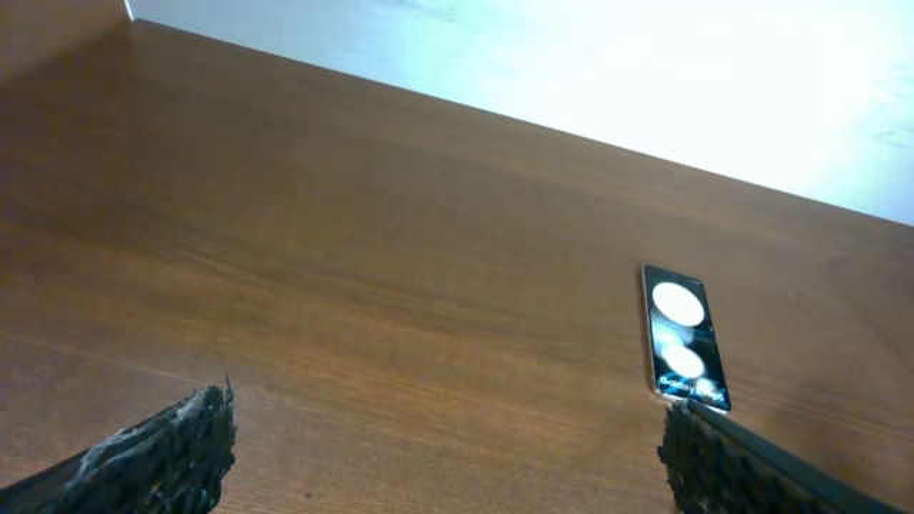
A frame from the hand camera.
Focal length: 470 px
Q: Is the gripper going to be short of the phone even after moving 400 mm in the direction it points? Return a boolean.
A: False
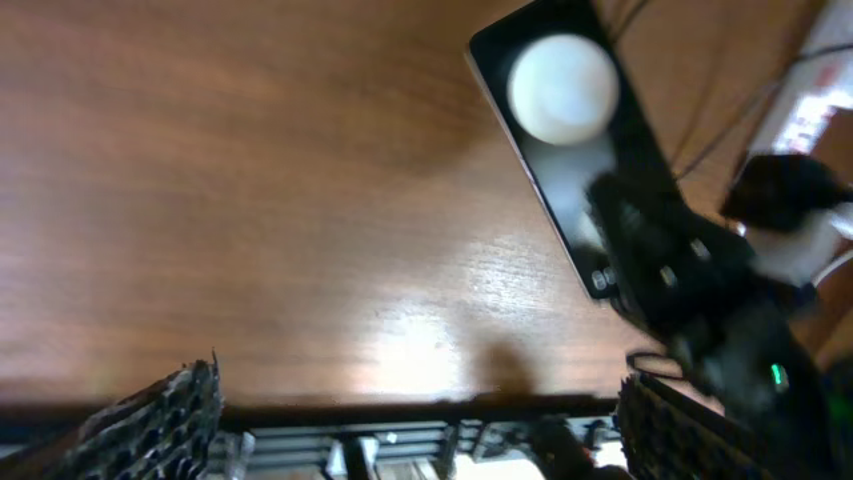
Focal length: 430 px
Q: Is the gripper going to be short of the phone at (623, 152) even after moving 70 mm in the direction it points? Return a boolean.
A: True
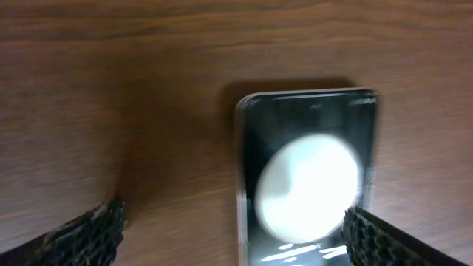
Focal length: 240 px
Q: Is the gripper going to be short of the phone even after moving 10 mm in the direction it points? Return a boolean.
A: True
